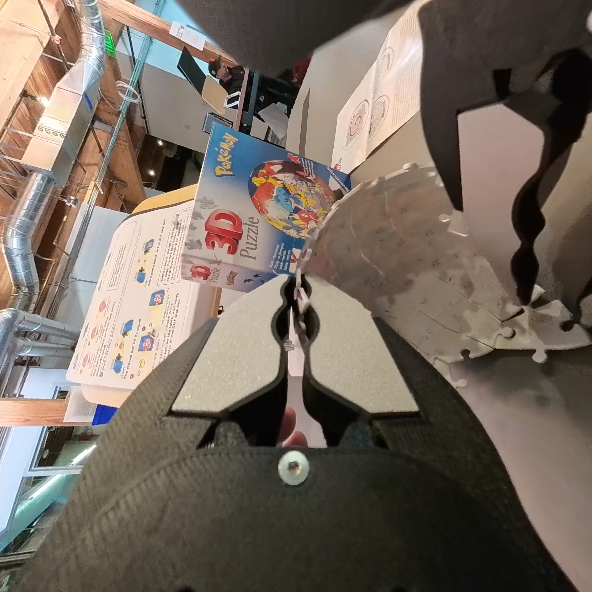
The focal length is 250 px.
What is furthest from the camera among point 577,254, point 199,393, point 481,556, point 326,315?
point 577,254

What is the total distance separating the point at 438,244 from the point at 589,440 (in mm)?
117

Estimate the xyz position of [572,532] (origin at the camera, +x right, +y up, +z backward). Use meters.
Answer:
(0.121, -0.103, -0.108)

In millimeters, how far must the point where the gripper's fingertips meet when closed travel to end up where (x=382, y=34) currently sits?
415

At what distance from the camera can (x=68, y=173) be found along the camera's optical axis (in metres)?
2.973

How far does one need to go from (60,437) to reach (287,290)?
6425 millimetres

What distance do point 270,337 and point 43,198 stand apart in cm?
396.2

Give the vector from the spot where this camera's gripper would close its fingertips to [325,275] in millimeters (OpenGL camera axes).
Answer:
(20, 4, -28)

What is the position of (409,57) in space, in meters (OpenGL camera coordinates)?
(0.124, 0.261, -0.272)

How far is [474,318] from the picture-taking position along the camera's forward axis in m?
0.154

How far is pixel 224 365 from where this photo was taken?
7.5cm

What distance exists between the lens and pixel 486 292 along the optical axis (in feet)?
0.494

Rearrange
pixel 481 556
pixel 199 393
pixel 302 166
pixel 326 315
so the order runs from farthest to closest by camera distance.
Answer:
pixel 302 166, pixel 326 315, pixel 199 393, pixel 481 556

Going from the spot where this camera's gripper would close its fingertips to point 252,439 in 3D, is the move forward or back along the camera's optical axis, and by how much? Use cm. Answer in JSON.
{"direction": "back", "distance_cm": 3.1}

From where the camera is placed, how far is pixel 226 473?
0.048 m

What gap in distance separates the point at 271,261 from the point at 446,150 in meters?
0.175

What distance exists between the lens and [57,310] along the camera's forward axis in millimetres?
3687

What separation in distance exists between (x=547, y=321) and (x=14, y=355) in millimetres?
3680

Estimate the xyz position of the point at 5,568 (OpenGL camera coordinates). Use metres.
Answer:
(-1.259, -1.179, -1.075)

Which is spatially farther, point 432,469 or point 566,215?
point 566,215

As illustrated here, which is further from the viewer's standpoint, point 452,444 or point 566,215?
point 566,215

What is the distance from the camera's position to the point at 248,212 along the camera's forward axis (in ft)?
0.864

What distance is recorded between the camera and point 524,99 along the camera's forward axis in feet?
0.251

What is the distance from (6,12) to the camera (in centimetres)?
270.4

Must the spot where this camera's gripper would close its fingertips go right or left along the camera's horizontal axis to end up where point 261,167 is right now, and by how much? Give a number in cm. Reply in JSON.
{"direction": "left", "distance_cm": 4.2}

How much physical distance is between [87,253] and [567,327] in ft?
17.398

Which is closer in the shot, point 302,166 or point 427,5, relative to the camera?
point 427,5
